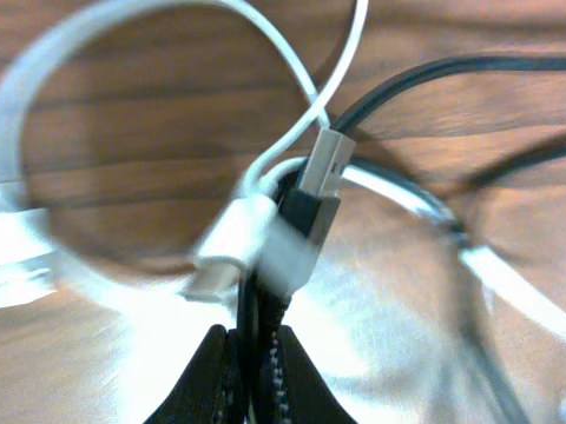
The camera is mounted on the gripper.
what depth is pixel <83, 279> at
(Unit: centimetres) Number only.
11
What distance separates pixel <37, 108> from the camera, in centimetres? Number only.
10
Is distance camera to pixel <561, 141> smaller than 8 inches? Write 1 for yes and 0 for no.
1
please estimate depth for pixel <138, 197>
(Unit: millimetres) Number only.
104
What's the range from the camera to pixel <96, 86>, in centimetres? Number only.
10
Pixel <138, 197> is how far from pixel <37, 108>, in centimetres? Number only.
3
